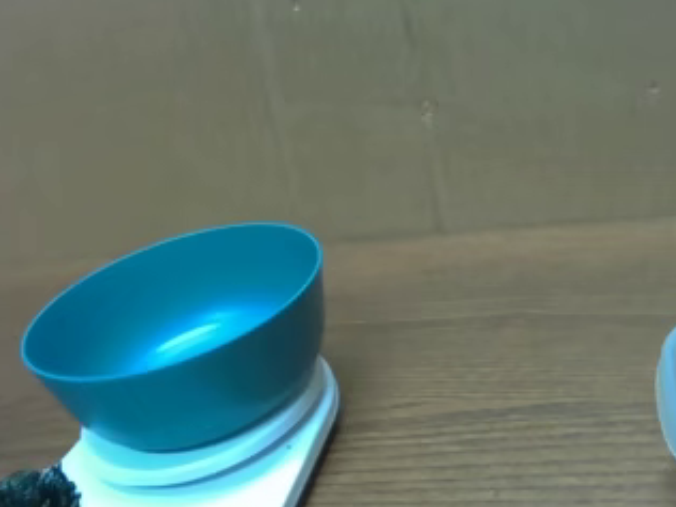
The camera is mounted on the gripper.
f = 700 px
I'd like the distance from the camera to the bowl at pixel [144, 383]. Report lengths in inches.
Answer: It's roughly 12.6 in from the lens.
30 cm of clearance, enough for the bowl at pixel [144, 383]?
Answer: yes
